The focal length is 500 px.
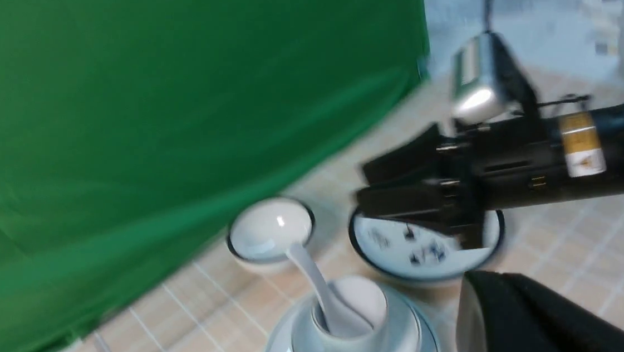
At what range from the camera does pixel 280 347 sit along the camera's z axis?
532 millimetres

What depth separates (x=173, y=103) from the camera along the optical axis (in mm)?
605

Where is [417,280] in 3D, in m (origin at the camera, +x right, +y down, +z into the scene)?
(0.118, 0.117, 0.562)

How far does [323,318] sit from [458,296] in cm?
40.1

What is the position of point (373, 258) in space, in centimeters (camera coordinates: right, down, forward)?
(7.3, 9.9, 60.2)

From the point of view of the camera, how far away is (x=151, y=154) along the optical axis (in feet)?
2.006

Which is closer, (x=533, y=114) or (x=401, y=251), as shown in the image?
(x=533, y=114)

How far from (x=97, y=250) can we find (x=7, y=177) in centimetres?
13.6

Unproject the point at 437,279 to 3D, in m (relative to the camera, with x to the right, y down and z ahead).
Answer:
(0.139, 0.115, 0.561)

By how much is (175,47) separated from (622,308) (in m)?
0.552

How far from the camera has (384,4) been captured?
0.776m

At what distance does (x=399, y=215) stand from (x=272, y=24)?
383 mm

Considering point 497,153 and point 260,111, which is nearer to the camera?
point 497,153

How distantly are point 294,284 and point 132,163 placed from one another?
0.243 metres

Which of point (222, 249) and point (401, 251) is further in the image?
point (222, 249)

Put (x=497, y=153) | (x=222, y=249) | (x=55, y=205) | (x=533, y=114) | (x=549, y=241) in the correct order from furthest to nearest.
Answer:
(x=222, y=249), (x=549, y=241), (x=55, y=205), (x=497, y=153), (x=533, y=114)

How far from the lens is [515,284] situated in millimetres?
110

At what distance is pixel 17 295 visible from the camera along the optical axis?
558 mm

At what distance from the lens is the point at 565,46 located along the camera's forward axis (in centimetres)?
95.4

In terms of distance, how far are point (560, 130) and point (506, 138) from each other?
0.101 ft

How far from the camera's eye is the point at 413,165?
37.5cm

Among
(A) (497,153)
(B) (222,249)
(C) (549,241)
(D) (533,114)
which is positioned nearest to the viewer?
(D) (533,114)

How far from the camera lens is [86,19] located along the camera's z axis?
50.2 centimetres
